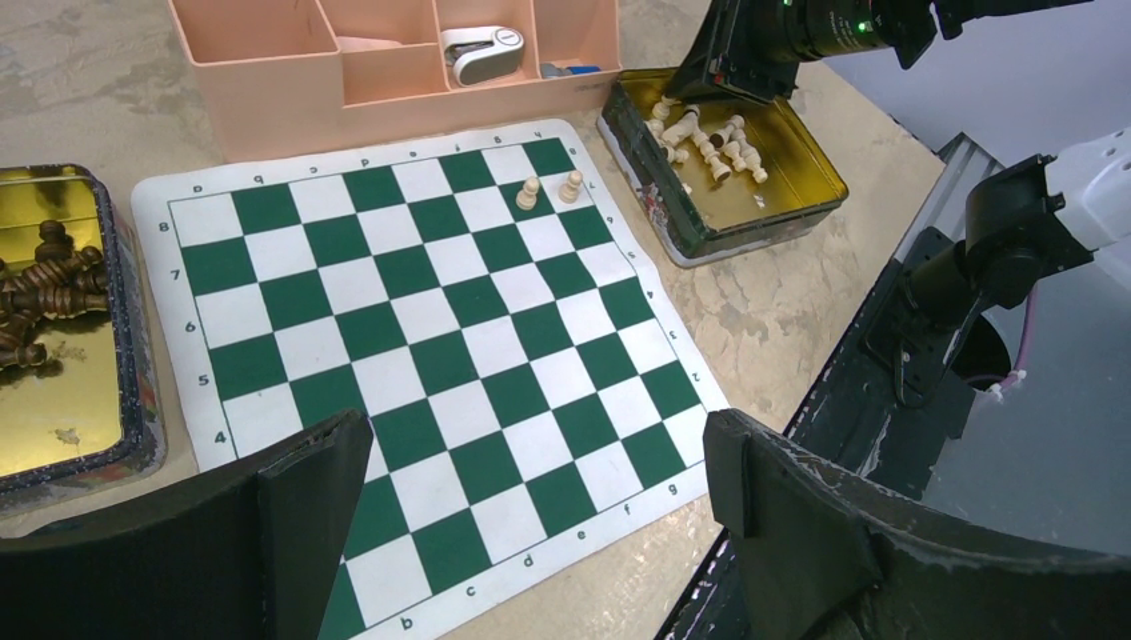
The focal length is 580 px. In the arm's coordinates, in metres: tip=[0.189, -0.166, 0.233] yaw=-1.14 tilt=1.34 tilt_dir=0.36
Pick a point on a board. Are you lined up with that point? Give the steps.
Board: pixel (367, 287)
Going straight down, the gripper lands at: (453, 542)
Gap right in the picture ≈ -0.074 m
Gap up in the picture ≈ 0.160 m
Picture right, in the arm's axes = (cos(yaw), sin(yaw)) = (cos(-1.14), sin(-1.14)) = (0.418, -0.909)
Picture up, in the arm's axes = (-sin(yaw), cos(yaw)) = (0.909, 0.418)
Move = gap right · picture right + gap up · picture up = -0.074 · (0.418, -0.909) + 0.160 · (0.909, 0.418) = (0.115, 0.134) m
Target = tip + move = (0.189, -0.166) + (0.115, 0.134) = (0.304, -0.032) m
Length of the move = √(0.115² + 0.134²) = 0.177 m
Lined up (within 0.02 m)? 0.177 ≥ 0.02, so no
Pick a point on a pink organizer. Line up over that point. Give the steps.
Pink organizer: pixel (304, 96)
Going straight down, the gripper lands at: (453, 542)
Gap right in the picture ≈ -0.130 m
Gap up in the picture ≈ 0.263 m
Picture right, in the arm's axes = (cos(yaw), sin(yaw)) = (cos(-1.14), sin(-1.14)) = (0.418, -0.909)
Picture up, in the arm's axes = (-sin(yaw), cos(yaw)) = (0.909, 0.418)
Move = gap right · picture right + gap up · picture up = -0.130 · (0.418, -0.909) + 0.263 · (0.909, 0.418) = (0.185, 0.228) m
Target = tip + move = (0.189, -0.166) + (0.185, 0.228) = (0.374, 0.062) m
Length of the move = √(0.185² + 0.228²) = 0.294 m
Already lined up (within 0.02 m)? 0.294 ≥ 0.02, so no
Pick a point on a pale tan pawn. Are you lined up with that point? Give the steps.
Pale tan pawn: pixel (528, 194)
Going straight down, the gripper lands at: (453, 542)
Gap right in the picture ≈ 0.030 m
Gap up in the picture ≈ 0.255 m
Picture right, in the arm's axes = (cos(yaw), sin(yaw)) = (cos(-1.14), sin(-1.14)) = (0.418, -0.909)
Picture up, in the arm's axes = (-sin(yaw), cos(yaw)) = (0.909, 0.418)
Move = gap right · picture right + gap up · picture up = 0.030 · (0.418, -0.909) + 0.255 · (0.909, 0.418) = (0.244, 0.079) m
Target = tip + move = (0.189, -0.166) + (0.244, 0.079) = (0.433, -0.087) m
Length of the move = √(0.244² + 0.079²) = 0.256 m
Lined up (within 0.02 m)? 0.256 ≥ 0.02, so no
